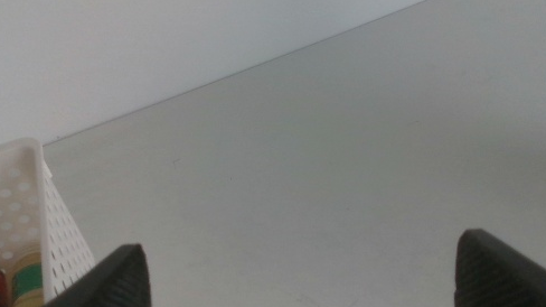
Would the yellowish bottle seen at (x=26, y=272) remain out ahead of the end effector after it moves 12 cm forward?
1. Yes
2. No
1
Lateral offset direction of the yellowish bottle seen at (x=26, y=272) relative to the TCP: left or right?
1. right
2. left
2
